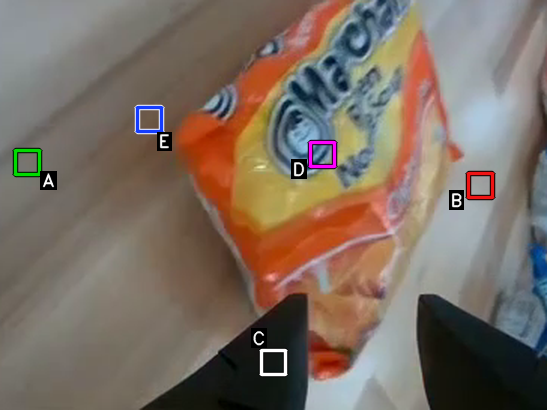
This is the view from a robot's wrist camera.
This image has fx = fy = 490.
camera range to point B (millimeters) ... 320
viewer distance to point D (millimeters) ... 138
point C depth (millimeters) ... 71
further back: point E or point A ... point E
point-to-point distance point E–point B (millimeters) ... 254
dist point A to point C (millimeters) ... 74
